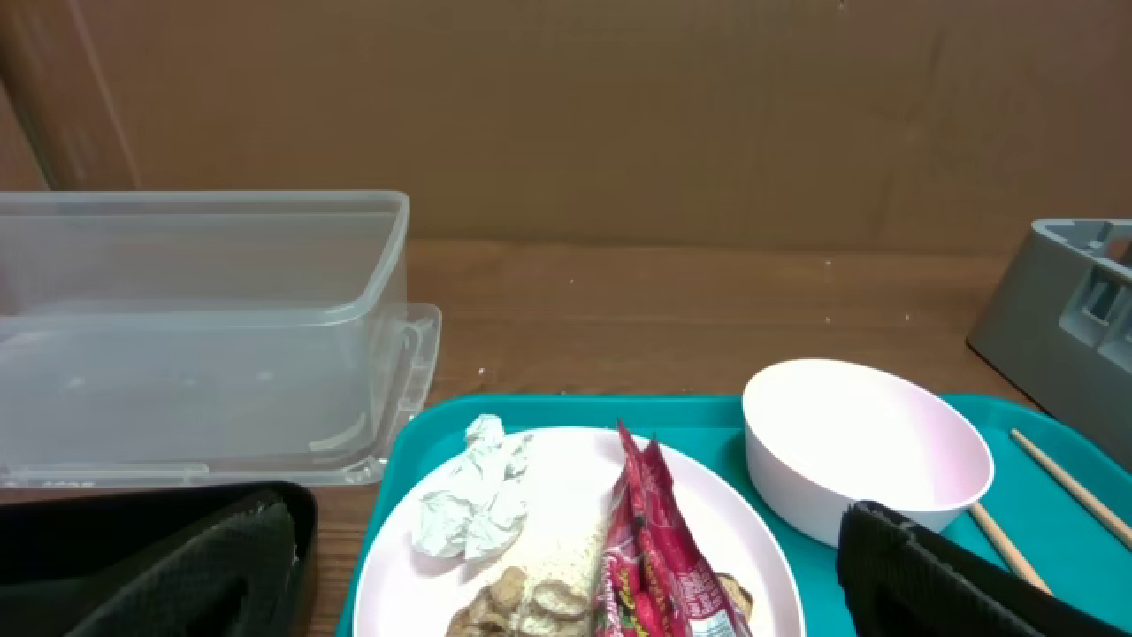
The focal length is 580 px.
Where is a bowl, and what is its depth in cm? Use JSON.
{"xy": [865, 448], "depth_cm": 33.8}
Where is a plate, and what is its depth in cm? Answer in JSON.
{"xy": [566, 468], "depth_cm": 31.7}
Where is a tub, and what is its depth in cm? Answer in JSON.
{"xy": [197, 319], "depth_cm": 27.0}
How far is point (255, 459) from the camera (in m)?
0.321
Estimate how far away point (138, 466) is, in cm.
31.4
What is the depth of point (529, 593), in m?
0.241
